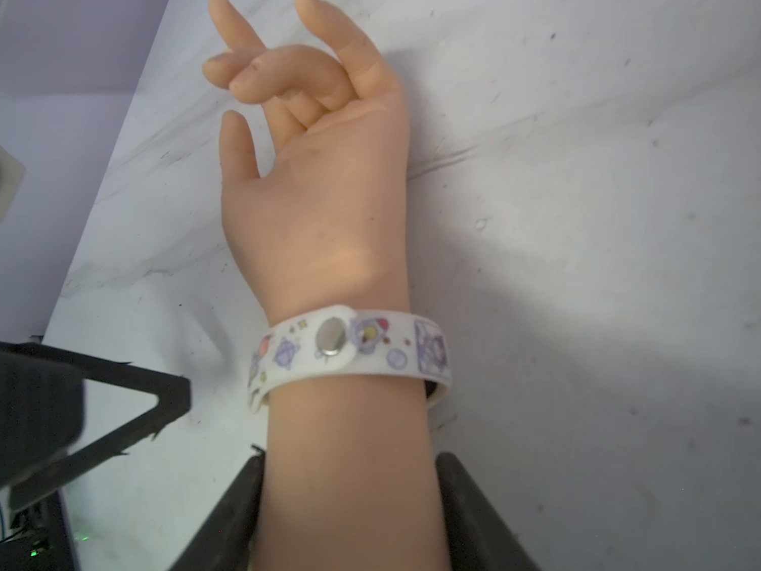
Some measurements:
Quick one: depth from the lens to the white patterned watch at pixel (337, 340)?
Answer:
About 3.1 in.
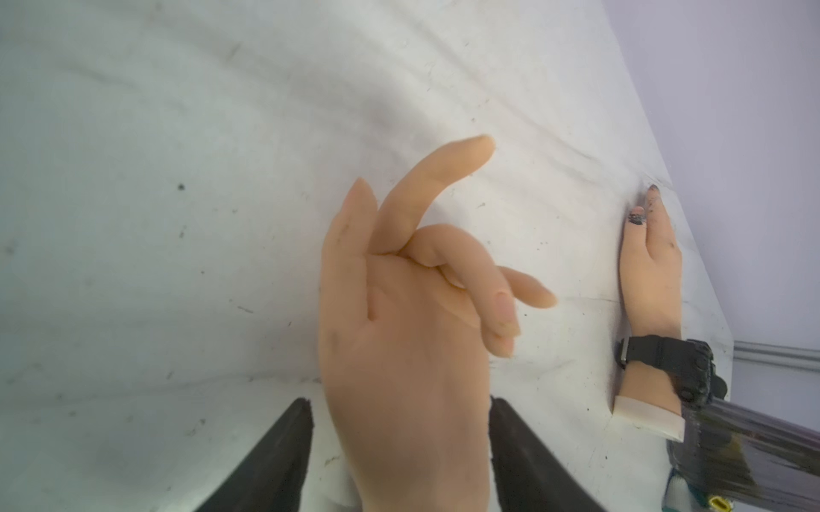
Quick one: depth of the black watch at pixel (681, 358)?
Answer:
About 9.5 in.
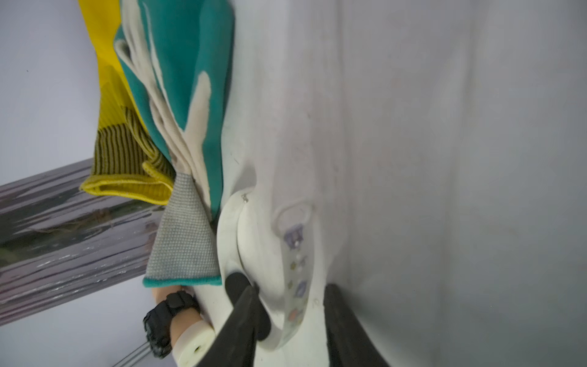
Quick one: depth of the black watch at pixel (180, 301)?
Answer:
About 11.5 in.
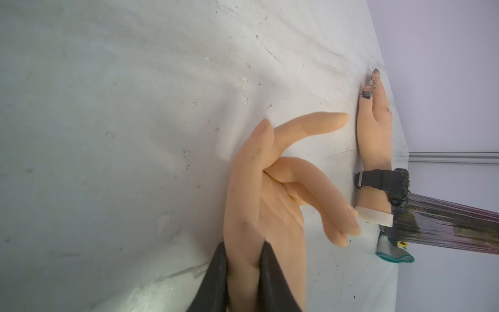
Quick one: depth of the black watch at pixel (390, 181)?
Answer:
About 9.7 in.
